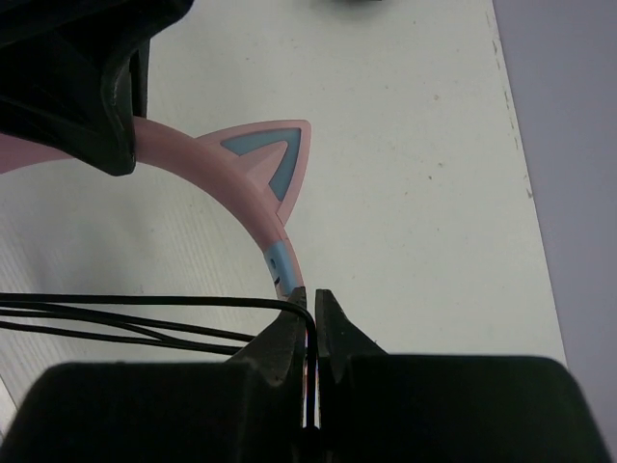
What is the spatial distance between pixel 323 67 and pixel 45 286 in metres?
0.345

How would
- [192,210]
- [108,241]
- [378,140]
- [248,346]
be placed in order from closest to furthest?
[248,346]
[108,241]
[192,210]
[378,140]

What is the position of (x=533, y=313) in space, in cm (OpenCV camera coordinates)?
(36.1, 12.9, 61.5)

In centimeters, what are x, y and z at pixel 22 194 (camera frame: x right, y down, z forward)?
(-23.0, -3.2, 29.7)

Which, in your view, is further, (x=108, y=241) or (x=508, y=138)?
(x=508, y=138)

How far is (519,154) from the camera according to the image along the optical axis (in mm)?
589

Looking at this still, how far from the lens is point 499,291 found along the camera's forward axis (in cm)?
57.4

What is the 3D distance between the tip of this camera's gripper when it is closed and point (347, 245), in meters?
0.296

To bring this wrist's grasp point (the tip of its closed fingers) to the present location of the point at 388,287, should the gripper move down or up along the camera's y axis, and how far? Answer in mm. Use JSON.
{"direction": "down", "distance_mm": 43}

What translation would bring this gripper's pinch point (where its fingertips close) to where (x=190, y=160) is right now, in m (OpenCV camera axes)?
(-0.047, -0.053, 0.004)

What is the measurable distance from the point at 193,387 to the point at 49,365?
1.169 ft

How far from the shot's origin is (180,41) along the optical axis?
0.350 meters

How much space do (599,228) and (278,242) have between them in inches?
22.95

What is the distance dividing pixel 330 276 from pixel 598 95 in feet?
1.392

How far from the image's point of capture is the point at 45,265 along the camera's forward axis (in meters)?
0.305

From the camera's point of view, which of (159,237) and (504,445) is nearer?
(504,445)

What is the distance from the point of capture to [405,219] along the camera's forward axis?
1.583ft

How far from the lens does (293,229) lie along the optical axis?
40.8 centimetres

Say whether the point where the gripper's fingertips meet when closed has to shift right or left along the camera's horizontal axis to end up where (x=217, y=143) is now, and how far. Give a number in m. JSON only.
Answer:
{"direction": "left", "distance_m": 0.038}

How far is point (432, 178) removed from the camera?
1.651ft

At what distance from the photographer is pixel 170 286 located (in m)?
0.350

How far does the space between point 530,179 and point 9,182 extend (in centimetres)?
66.6

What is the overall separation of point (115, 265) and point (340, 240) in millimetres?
232

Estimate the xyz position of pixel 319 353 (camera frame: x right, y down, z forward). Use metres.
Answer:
(0.001, 0.027, 0.085)

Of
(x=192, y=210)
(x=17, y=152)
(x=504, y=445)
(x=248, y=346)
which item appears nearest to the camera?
(x=504, y=445)

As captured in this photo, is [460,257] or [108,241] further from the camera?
[460,257]

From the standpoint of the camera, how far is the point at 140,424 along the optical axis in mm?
31
